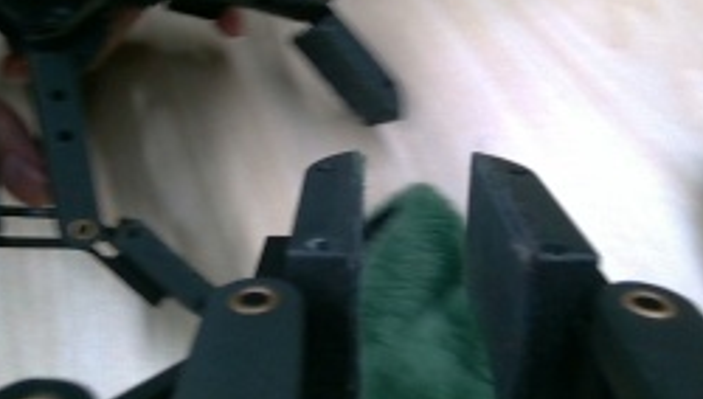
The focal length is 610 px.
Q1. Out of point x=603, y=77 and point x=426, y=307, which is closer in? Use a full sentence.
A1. Comparing point x=603, y=77 and point x=426, y=307, the smaller distance from the camera belongs to point x=426, y=307.

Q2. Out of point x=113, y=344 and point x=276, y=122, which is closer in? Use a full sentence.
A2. Comparing point x=113, y=344 and point x=276, y=122, the smaller distance from the camera belongs to point x=113, y=344.

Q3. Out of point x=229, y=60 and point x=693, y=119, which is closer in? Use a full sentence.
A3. Comparing point x=229, y=60 and point x=693, y=119, the smaller distance from the camera belongs to point x=693, y=119.

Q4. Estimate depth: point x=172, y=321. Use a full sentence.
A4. The distance between the camera and point x=172, y=321 comes out to 7.6 inches.

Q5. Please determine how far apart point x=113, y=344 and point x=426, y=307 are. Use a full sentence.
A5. The actual distance between point x=113, y=344 and point x=426, y=307 is close to 4.0 inches.

